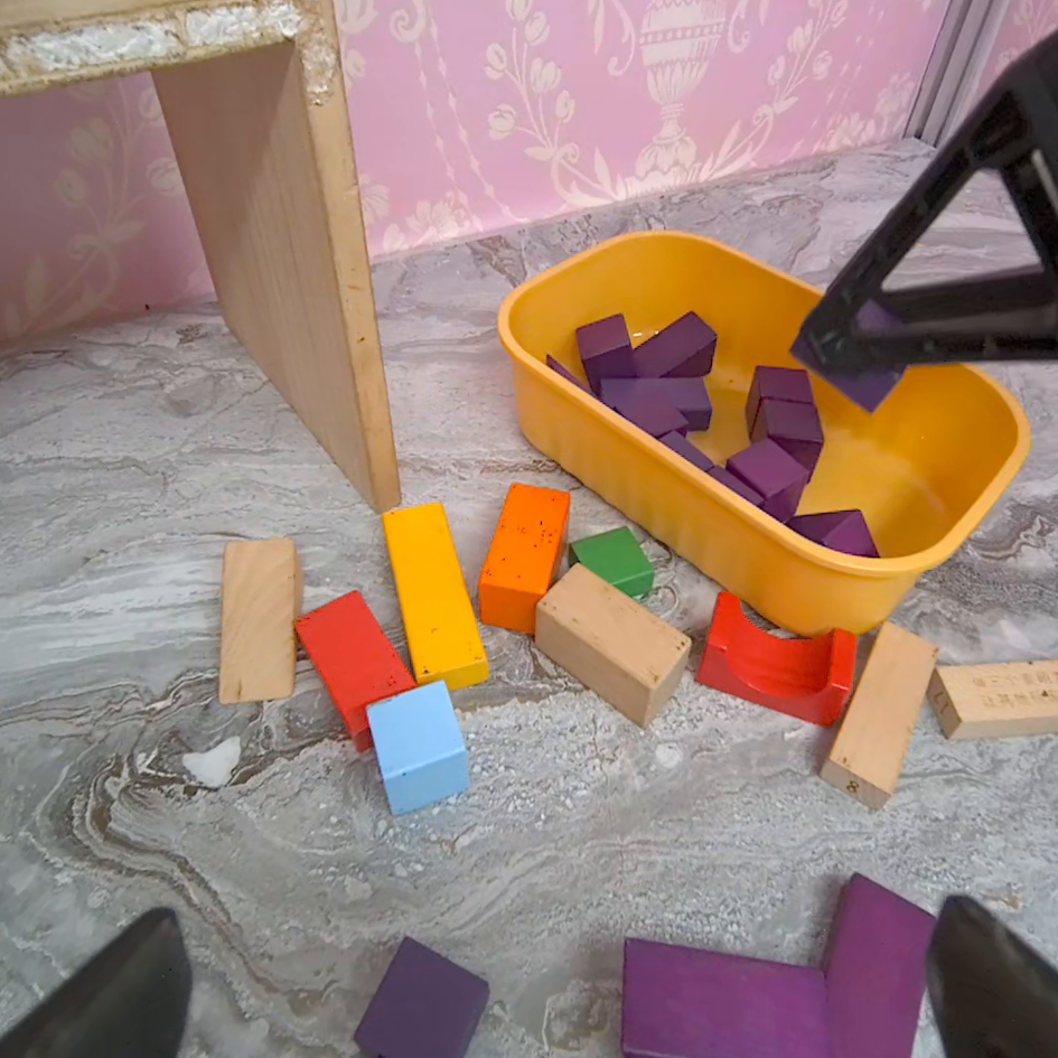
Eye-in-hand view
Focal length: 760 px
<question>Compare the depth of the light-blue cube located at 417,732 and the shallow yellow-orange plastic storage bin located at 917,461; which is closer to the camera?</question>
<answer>the light-blue cube</answer>
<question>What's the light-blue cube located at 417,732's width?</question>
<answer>30 millimetres</answer>
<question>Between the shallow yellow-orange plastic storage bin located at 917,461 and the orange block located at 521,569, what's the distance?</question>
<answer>230 millimetres</answer>
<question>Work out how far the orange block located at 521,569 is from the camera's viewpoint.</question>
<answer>324 millimetres</answer>
